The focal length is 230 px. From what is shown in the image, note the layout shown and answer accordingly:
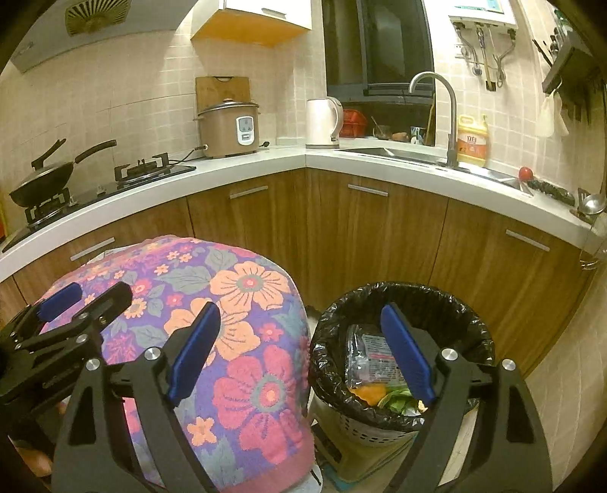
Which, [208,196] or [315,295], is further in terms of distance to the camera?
[315,295]

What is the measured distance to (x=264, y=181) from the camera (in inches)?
28.74

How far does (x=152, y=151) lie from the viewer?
87.1 cm

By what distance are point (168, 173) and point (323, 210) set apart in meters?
0.55

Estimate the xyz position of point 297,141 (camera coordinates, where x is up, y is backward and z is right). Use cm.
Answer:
(59.8, -123.4, -3.0)

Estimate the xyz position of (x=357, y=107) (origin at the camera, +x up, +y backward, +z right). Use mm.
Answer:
(828, -1179, 325)

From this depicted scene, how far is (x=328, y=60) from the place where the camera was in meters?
1.16

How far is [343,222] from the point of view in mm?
803

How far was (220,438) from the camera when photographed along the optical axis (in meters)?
0.13

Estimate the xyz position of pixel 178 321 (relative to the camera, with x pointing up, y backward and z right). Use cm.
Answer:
(-9.1, -24.8, -15.3)

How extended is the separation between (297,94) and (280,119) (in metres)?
0.20

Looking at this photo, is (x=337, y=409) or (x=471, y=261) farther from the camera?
(x=471, y=261)

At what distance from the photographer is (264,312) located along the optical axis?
26.3 cm

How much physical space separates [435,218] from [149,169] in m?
0.93

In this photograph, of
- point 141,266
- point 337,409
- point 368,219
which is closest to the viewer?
point 337,409

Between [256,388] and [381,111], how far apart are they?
135.7 cm

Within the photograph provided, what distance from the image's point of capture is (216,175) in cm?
59.6

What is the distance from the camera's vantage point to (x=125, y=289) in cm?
12.1

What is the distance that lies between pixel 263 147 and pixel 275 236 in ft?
2.20

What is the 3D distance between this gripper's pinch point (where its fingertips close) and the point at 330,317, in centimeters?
21.0

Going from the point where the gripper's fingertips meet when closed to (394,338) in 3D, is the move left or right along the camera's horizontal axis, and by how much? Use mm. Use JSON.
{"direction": "right", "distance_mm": 42}

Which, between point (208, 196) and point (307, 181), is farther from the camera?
point (307, 181)

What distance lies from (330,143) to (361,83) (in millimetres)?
588

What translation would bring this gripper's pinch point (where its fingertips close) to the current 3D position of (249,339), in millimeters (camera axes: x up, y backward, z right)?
(-60, -99, -57)

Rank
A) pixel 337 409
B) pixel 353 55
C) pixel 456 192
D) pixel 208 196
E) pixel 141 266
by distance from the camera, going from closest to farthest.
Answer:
pixel 337 409
pixel 141 266
pixel 456 192
pixel 208 196
pixel 353 55

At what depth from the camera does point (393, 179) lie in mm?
591

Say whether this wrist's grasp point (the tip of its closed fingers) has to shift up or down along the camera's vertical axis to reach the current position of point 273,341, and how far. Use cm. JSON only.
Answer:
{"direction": "down", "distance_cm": 6.0}
